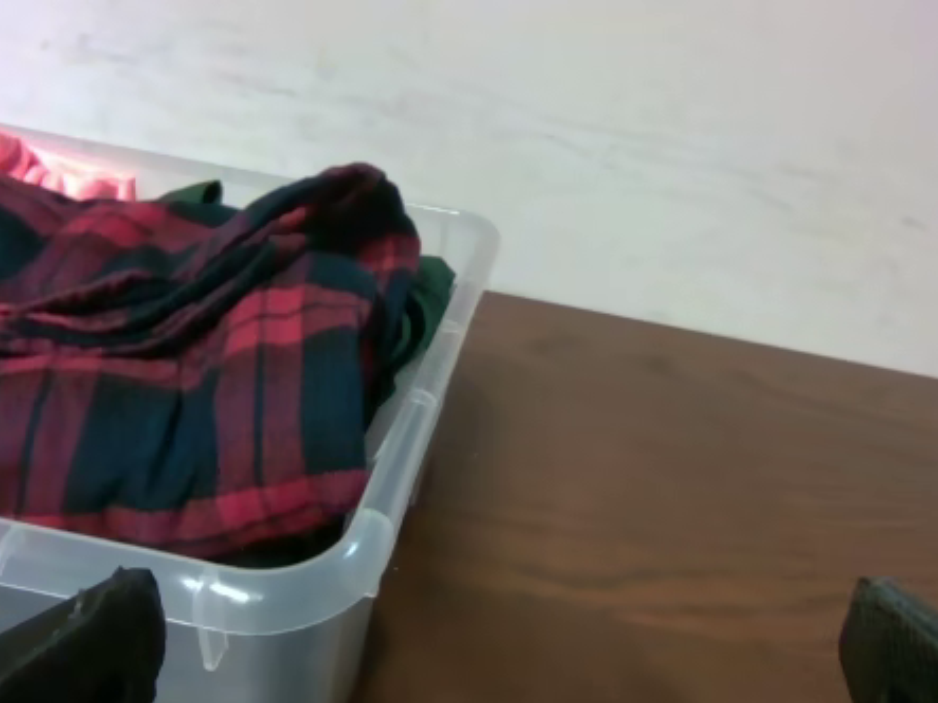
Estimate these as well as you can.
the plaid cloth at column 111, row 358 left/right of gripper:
left
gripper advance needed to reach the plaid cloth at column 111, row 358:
14.0 cm
